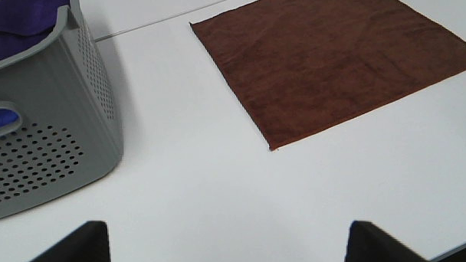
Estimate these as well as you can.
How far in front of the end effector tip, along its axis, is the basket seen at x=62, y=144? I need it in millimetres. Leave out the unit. 279
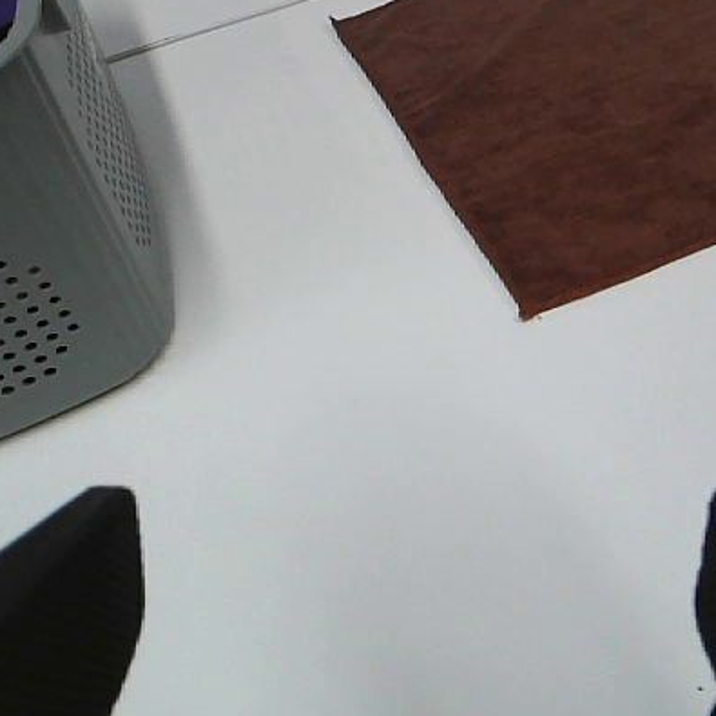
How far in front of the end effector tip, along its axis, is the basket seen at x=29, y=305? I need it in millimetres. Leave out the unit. 280
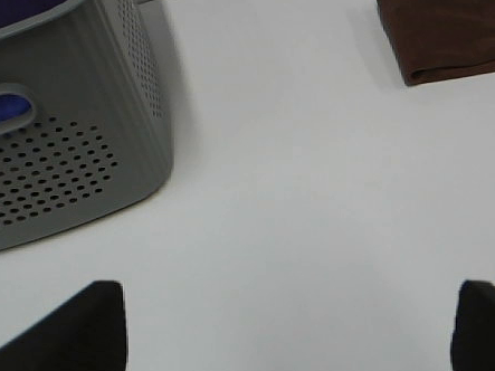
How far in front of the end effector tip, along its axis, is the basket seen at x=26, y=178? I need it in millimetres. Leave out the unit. 278
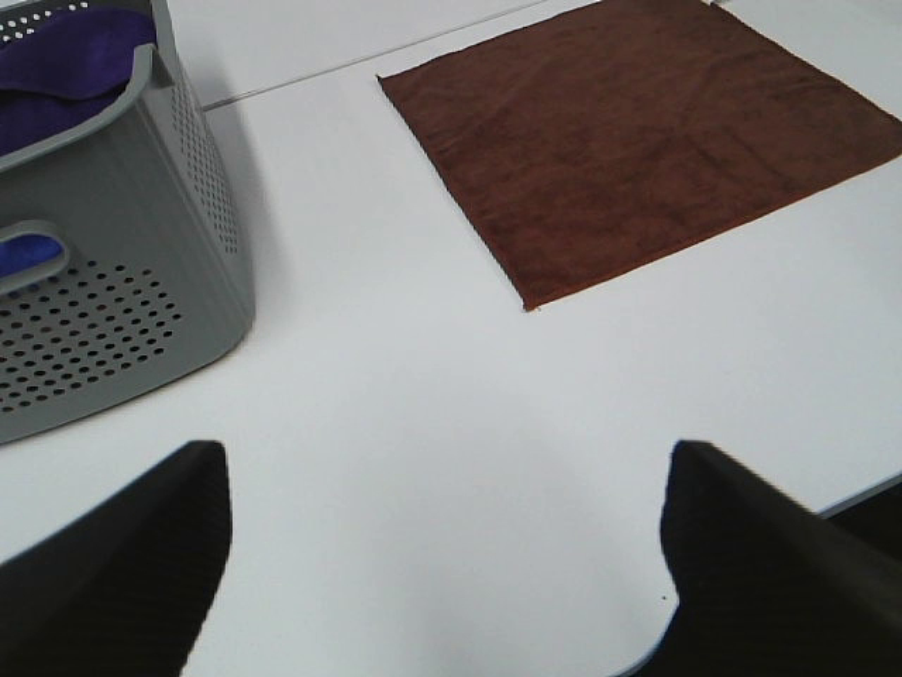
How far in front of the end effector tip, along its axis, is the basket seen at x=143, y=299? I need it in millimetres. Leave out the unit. 279
